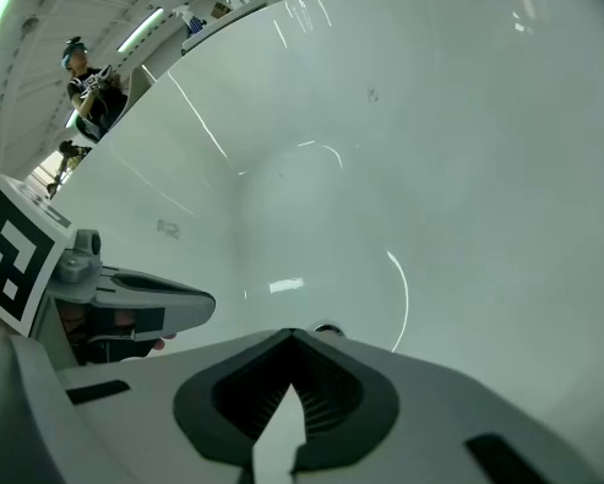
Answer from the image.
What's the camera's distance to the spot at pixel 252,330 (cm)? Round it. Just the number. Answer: 38
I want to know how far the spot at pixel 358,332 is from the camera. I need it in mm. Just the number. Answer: 291
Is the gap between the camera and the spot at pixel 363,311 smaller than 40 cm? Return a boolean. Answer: True
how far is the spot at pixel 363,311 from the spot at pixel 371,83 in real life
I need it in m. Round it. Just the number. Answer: 0.39
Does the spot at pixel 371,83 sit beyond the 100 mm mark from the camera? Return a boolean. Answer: True
